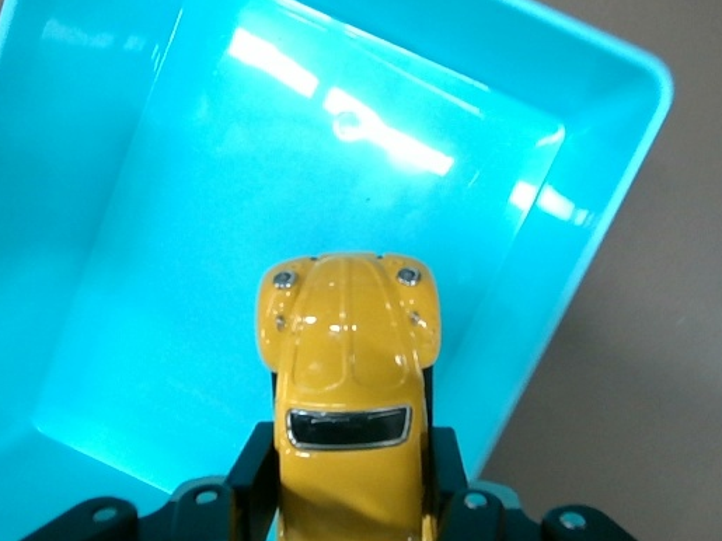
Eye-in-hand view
Identify the one closer to the camera: the yellow beetle car @ (x=348, y=419) or the spot at pixel (x=439, y=405).
Answer: the yellow beetle car @ (x=348, y=419)
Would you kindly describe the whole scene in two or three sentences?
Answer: A black gripper holds a yellow toy car over a bright blue plastic bin. The bin looks otherwise empty, and light reflects off its shiny surface. A plain grey-brown surface is visible to the right.
Going by depth from the camera, is the spot at pixel (x=7, y=114) the nearer one relative to the spot at pixel (x=443, y=244)?
Answer: yep
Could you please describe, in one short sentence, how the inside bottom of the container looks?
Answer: It is smooth and glossy, with bright white streaks of reflected light.
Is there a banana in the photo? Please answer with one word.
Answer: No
